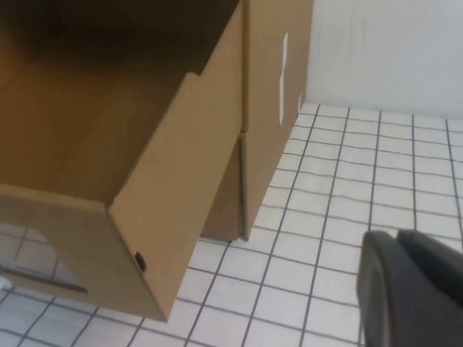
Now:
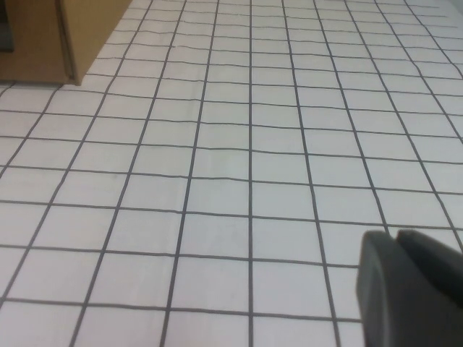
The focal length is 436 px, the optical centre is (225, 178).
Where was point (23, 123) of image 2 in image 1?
[201, 284]
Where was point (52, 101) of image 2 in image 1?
[224, 260]
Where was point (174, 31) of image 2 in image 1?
[334, 174]
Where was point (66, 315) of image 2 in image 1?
out of view
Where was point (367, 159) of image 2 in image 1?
out of view
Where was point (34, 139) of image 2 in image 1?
[209, 307]
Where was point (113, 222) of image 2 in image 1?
out of view
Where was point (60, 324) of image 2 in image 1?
out of view
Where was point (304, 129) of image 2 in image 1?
out of view
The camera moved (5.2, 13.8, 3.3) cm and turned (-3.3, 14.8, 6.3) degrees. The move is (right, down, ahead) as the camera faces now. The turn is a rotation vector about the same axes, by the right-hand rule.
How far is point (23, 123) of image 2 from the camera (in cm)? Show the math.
In image 1: (201, 284)
Lens distortion: small
With the camera's turn undone = (201, 284) rotated by (3.3, -14.8, -6.3) degrees = (96, 270)
Disparity in y = 270 - 123 = 147 px
Pixels from centre = 270 - 178 = 92 px
Depth = (focal length × move down - pixels from centre × move ahead) / disparity = (436 × 13.8 - 92 × 3.3) / 147 = (6016.8 - 303.6) / 147 = 5713.2 / 147 = 38.9 cm
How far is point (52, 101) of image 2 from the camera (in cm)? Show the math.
In image 1: (224, 260)
Lens distortion: small
With the camera's turn undone = (224, 260) rotated by (3.3, -14.8, -6.3) degrees = (118, 242)
Disparity in y = 242 - 101 = 141 px
Pixels from centre = 242 - 178 = 64 px
Depth = (focal length × move down - pixels from centre × move ahead) / disparity = (436 × 13.8 - 64 × 3.3) / 141 = (6016.8 - 211.2) / 141 = 5805.6 / 141 = 41.2 cm
